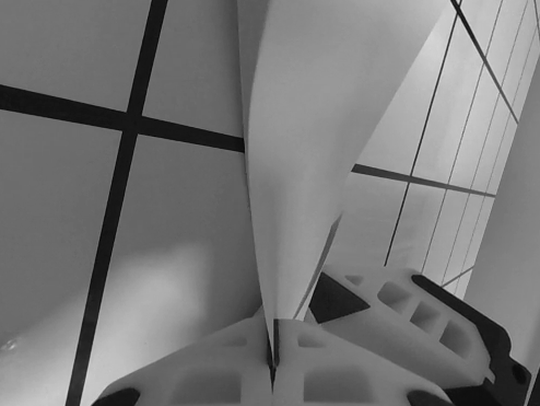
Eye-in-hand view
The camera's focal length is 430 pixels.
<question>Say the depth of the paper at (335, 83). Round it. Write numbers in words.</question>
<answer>Five inches</answer>
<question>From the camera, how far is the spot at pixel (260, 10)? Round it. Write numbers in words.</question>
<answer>Four inches</answer>
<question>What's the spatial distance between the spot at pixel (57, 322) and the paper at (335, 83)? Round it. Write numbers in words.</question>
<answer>Four inches</answer>
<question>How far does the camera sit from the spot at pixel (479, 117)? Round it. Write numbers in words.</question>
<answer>Fourteen inches</answer>
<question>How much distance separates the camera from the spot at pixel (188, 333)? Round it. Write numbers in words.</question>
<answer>Five inches</answer>
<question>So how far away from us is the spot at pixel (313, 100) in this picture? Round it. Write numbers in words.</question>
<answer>Five inches</answer>
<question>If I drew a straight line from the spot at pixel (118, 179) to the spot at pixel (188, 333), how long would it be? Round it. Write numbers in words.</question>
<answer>Two inches</answer>
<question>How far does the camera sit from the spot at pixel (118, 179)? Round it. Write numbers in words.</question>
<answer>Four inches</answer>
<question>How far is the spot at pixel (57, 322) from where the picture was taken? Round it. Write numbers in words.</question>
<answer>Four inches</answer>
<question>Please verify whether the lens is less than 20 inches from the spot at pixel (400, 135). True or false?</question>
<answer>True</answer>
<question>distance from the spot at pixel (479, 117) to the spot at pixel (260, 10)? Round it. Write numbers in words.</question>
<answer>Thirteen inches</answer>
